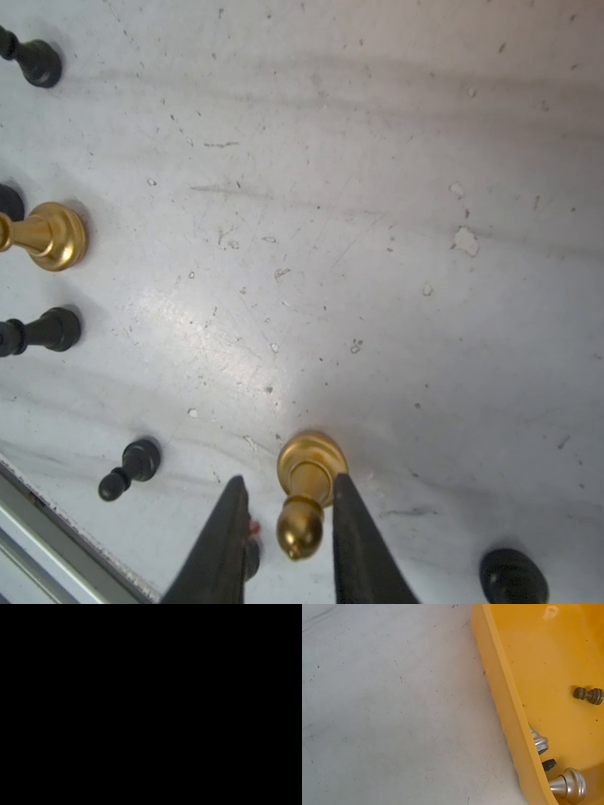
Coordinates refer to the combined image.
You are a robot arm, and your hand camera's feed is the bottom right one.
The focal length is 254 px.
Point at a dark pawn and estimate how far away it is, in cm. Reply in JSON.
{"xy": [588, 695], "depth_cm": 25.4}
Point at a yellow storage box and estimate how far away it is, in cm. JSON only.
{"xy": [582, 636], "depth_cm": 28.1}
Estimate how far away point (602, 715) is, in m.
0.262
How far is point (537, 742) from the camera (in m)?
0.200
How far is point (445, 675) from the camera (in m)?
0.228
